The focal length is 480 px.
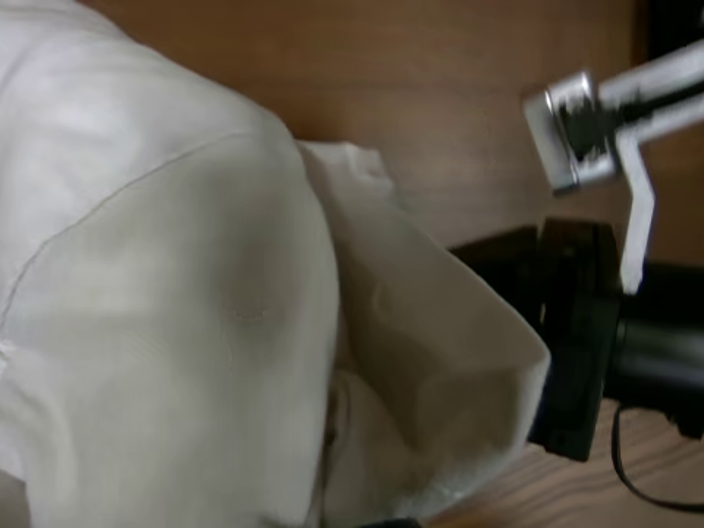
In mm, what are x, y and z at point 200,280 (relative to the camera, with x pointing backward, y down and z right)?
(-196, 7, -64)

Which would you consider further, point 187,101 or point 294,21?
point 294,21

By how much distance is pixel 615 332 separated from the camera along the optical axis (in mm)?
177

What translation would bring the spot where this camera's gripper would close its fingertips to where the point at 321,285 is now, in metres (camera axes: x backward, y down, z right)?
(-0.135, -0.024, -0.006)

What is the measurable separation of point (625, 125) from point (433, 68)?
0.442ft

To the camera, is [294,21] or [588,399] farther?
[294,21]

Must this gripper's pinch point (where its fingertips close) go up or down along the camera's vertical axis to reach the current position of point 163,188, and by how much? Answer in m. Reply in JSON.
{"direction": "up", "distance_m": 0.067}

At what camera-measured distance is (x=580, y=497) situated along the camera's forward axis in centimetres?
38.6

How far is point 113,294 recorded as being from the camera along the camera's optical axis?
18.0 centimetres

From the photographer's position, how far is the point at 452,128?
0.285 metres

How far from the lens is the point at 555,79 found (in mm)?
320

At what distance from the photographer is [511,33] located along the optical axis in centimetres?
29.8

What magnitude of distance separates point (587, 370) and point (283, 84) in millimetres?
182

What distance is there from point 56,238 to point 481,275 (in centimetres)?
17.7

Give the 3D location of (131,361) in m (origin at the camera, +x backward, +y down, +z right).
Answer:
(-0.174, 0.037, -0.084)

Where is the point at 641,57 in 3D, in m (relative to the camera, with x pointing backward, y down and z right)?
(-0.358, -0.148, 0.207)

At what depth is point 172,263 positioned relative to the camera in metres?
0.192

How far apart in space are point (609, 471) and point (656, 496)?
0.254 feet

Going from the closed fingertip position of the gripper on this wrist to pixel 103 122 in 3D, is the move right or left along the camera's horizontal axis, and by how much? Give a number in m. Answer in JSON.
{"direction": "left", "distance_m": 0.096}

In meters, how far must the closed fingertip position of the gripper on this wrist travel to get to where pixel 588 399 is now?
0.126

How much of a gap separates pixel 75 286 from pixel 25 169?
5.2cm

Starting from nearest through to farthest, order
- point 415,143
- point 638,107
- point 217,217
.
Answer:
point 638,107 → point 217,217 → point 415,143

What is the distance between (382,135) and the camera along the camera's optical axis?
26.3 centimetres

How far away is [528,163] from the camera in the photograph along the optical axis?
317mm

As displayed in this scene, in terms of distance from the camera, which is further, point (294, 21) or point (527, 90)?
point (527, 90)

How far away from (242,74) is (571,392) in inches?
7.68

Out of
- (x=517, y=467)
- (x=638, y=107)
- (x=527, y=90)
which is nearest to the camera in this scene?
(x=638, y=107)
